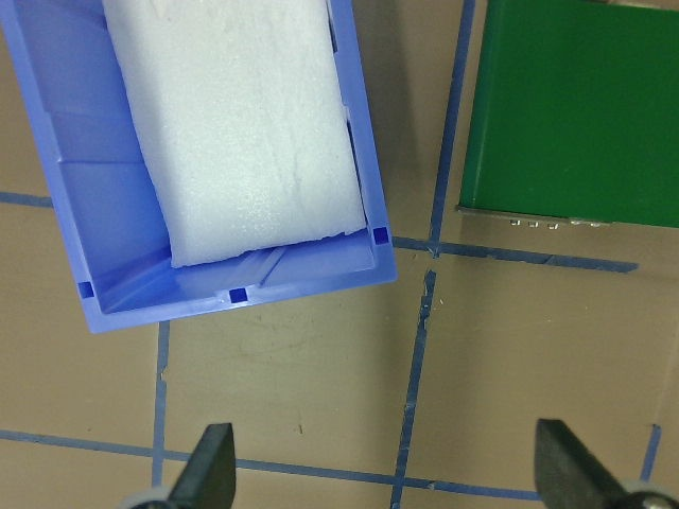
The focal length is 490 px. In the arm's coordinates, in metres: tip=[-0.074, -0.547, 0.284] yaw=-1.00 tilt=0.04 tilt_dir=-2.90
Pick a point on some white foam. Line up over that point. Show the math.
White foam: at (231, 84)
Where the gripper would land: (362, 272)
Error right in the image ~ -0.103 m
Error up in the image ~ 0.160 m
Image right, in the arm's axes = (cos(yaw), sin(yaw)) = (cos(-1.00), sin(-1.00)) = (0.540, -0.841)
Image up, in the arm's axes = (-sin(yaw), cos(yaw)) = (0.841, 0.540)
Move = error right * image right + error up * image up = -0.103 * (0.540, -0.841) + 0.160 * (0.841, 0.540) = (0.079, 0.173) m
Target = tip + move = (-0.074, -0.547) + (0.079, 0.173) = (0.005, -0.374) m
Length of the move = sqrt(0.079**2 + 0.173**2) = 0.190 m
Lined up before the move (within 0.02 m)? 0.190 >= 0.02, so no
